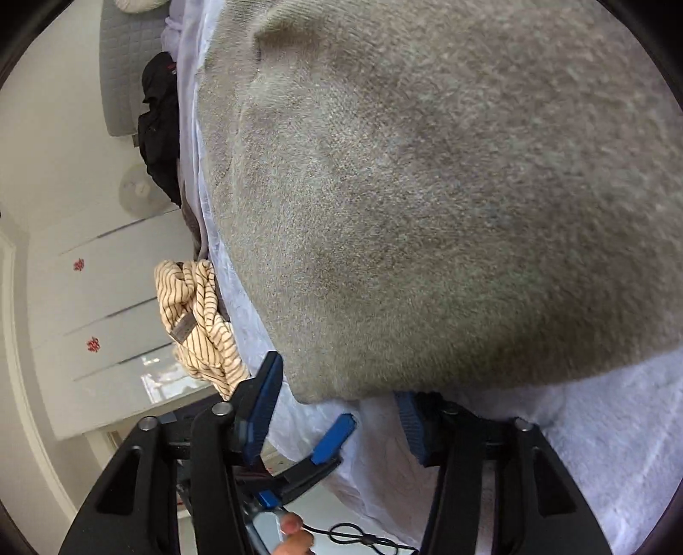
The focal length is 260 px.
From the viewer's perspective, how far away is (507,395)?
0.067m

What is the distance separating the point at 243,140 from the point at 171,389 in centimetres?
196.7

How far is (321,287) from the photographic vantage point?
0.412 ft

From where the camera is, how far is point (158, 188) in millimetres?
1595

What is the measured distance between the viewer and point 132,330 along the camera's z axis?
1.482 metres

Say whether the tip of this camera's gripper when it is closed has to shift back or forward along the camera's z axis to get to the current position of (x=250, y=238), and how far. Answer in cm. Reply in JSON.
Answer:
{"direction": "forward", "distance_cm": 5.0}

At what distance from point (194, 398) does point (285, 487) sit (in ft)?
6.026

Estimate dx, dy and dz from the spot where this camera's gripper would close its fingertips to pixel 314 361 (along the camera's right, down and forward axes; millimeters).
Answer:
(-14, 8, 37)

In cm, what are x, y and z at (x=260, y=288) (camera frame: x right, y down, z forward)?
(-5.9, -0.3, 20.0)

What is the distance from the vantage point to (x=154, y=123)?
2.144 feet

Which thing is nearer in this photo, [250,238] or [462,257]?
[462,257]

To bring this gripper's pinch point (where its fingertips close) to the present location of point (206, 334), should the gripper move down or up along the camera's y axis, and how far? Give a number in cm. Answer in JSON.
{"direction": "down", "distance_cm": 7.8}

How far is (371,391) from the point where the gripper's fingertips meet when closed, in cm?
2.2

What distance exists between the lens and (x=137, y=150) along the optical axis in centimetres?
137.1

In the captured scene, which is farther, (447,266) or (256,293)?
(256,293)

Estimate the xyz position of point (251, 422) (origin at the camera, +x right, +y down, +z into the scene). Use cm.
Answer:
(-2.7, 4.2, 7.5)

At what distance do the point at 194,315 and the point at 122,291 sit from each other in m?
1.488

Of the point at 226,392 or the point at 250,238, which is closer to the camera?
the point at 250,238

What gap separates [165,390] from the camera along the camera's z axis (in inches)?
59.50

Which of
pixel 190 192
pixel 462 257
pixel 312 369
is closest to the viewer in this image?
pixel 462 257

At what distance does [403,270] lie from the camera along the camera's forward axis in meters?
0.079

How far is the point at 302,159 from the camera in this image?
102 mm

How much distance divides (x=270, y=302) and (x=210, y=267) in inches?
23.51

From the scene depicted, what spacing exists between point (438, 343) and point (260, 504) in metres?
0.201

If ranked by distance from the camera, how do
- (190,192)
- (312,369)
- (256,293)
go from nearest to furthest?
1. (312,369)
2. (256,293)
3. (190,192)

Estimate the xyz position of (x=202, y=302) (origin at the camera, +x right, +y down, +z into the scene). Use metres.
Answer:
(-0.361, 0.027, 0.654)
